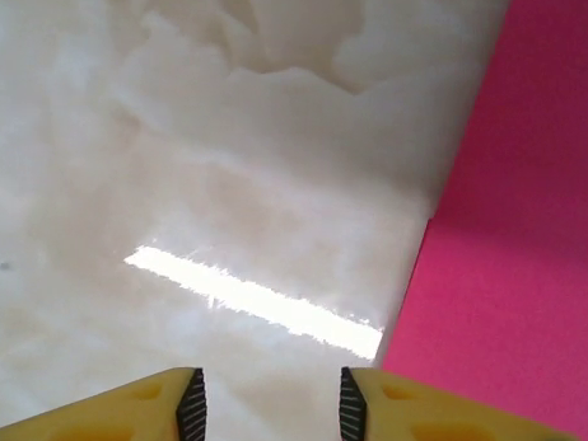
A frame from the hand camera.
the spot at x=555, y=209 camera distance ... 13.1 cm
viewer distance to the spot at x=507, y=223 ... 13.5 cm
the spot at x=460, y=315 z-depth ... 14.4 cm
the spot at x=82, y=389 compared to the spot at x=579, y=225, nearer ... the spot at x=579, y=225
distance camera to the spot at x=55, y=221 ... 16.3 cm
